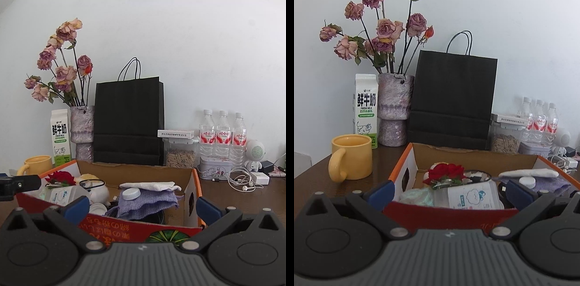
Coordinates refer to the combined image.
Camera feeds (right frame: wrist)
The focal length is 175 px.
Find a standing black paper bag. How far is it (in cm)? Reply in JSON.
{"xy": [454, 98], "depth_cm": 53.4}
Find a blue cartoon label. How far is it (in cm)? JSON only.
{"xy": [472, 196], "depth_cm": 21.2}
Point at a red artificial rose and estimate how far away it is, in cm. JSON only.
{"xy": [447, 171], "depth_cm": 23.5}
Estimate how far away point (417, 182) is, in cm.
35.9
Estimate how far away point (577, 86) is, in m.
0.633
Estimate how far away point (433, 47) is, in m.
0.589
